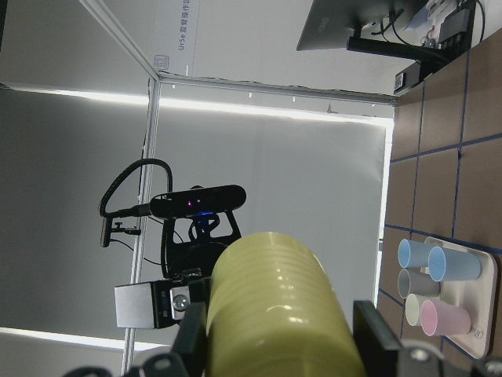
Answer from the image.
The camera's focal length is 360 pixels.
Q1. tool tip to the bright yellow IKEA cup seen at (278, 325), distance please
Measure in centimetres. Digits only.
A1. 5.1

